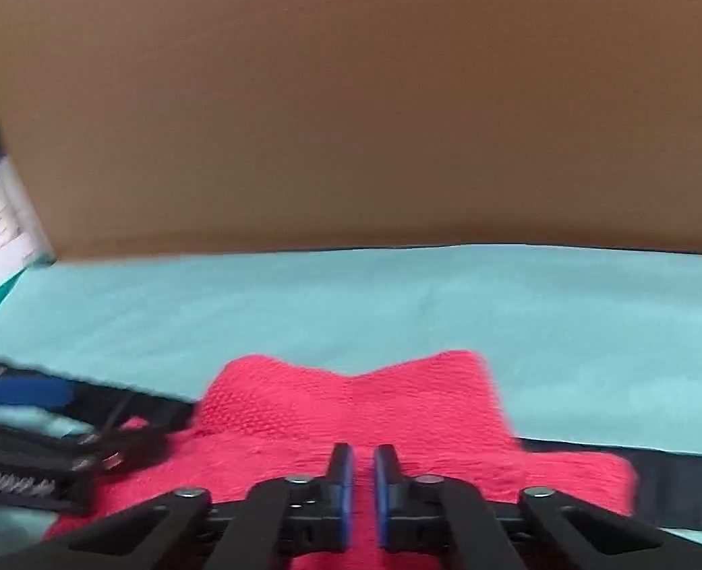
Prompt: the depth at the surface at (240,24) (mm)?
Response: Approximately 301 mm.

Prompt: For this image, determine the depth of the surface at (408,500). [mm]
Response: I'd say 95 mm.

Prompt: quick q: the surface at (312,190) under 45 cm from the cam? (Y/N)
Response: Y.

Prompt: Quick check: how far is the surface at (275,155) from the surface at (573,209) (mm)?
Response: Estimated: 204 mm.

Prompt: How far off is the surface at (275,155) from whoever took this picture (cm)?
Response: The camera is 34.9 cm from the surface at (275,155).

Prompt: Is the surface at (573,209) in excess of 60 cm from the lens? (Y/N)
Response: N.

